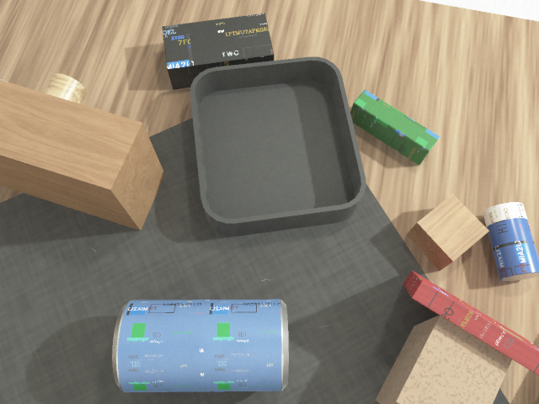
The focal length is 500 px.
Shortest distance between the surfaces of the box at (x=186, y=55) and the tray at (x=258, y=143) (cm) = 0.7
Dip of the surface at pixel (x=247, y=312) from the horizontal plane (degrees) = 37
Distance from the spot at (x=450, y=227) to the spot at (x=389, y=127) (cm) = 10.5
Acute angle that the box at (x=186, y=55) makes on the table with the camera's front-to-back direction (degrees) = 78
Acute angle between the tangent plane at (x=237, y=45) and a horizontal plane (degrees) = 0
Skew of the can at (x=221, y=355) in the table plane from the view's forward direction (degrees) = 87
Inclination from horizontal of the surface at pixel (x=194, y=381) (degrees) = 54
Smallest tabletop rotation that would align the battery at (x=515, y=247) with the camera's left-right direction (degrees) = 85
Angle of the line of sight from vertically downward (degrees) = 21
